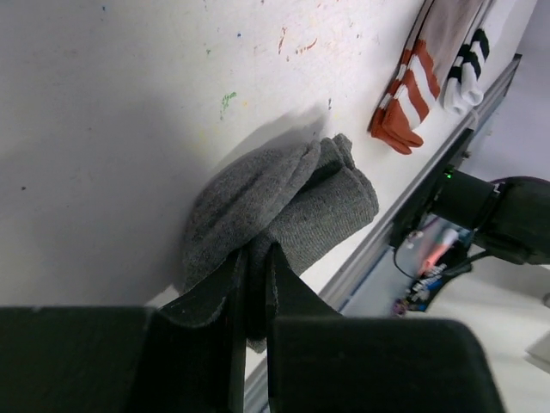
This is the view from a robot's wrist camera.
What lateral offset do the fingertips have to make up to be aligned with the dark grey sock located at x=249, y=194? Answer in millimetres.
3mm to the left
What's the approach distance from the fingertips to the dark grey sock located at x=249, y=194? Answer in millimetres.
approx. 5mm
